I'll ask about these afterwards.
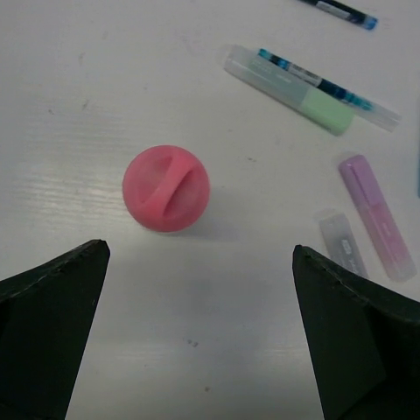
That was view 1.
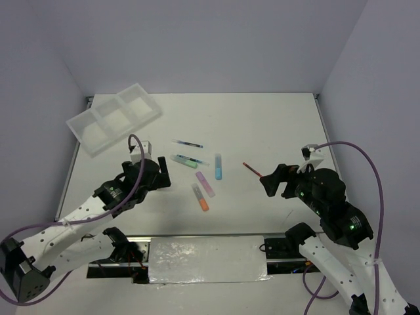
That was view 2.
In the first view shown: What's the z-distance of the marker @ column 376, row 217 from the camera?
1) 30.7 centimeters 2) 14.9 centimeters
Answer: 1) 30.7 centimeters
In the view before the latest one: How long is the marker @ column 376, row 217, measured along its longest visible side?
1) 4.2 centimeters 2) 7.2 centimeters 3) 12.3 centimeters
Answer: 3) 12.3 centimeters
